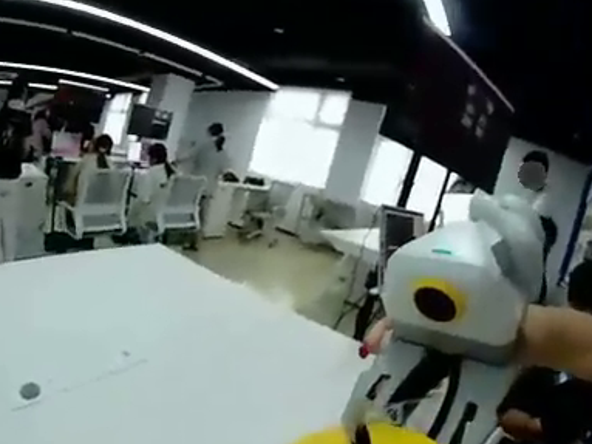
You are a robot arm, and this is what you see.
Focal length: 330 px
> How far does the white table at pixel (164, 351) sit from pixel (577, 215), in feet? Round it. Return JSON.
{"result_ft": 16}
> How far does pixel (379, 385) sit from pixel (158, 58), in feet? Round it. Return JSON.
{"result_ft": 21}
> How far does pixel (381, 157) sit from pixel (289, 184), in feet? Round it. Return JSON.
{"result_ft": 5}
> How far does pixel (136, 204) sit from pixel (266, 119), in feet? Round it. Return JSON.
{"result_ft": 11}
